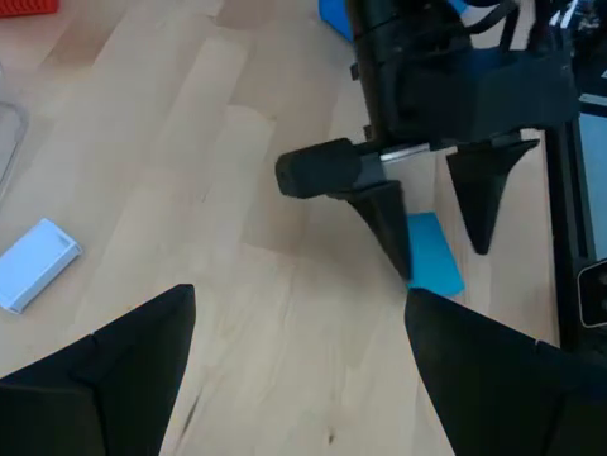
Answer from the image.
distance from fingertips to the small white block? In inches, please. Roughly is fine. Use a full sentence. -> The Euclidean distance from the gripper fingertips to the small white block is 10 inches.
